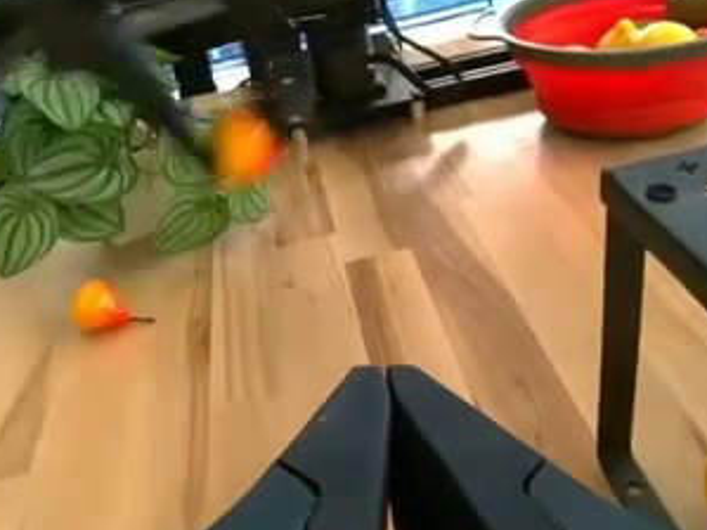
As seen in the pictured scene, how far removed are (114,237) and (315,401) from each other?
0.839ft

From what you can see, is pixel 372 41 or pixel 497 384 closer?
pixel 497 384

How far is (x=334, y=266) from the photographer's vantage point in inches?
19.76

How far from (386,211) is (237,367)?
178 mm

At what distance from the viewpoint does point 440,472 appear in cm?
7.5

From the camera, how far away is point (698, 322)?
0.395m

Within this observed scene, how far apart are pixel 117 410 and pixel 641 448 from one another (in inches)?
10.47

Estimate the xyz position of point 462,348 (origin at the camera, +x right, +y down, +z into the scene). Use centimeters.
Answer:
(5.7, 4.4, 41.1)

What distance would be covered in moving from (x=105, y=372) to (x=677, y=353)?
31.2 cm

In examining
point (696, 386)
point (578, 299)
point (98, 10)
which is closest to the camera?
point (98, 10)

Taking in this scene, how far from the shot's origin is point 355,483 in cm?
7.0

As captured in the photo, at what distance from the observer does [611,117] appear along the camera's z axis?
1.834 feet

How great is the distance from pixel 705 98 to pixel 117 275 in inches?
17.17

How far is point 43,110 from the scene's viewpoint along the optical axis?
49.7 centimetres

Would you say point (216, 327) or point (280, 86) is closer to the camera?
point (216, 327)

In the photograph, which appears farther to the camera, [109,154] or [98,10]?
[109,154]

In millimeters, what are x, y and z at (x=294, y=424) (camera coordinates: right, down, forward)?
(-30, 80, 383)

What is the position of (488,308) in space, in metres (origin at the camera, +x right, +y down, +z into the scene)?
(0.075, 0.025, 0.435)

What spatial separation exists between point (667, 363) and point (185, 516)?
238 mm

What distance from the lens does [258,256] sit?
0.531 m

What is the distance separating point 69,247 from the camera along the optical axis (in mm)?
591

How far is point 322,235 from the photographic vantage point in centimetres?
53.8

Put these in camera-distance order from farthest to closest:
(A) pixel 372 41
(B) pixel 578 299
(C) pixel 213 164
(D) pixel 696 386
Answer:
(A) pixel 372 41 → (B) pixel 578 299 → (D) pixel 696 386 → (C) pixel 213 164
